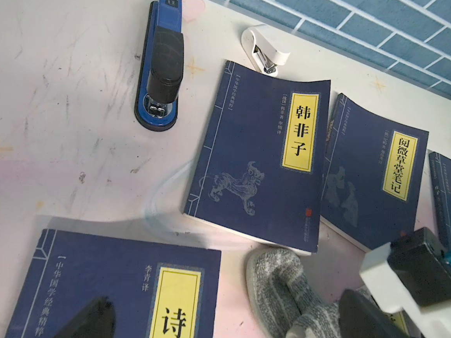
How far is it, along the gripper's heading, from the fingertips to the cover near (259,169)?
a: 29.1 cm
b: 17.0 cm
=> b
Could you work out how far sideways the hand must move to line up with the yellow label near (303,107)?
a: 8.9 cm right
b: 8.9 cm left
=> a
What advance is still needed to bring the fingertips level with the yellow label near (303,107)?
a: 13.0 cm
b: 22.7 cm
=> b
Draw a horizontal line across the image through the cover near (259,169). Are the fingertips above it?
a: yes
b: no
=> b
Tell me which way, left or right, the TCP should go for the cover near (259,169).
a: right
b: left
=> a
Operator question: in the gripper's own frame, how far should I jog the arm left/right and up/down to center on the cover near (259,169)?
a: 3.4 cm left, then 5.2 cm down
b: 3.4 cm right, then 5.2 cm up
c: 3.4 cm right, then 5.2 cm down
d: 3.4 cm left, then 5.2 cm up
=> c
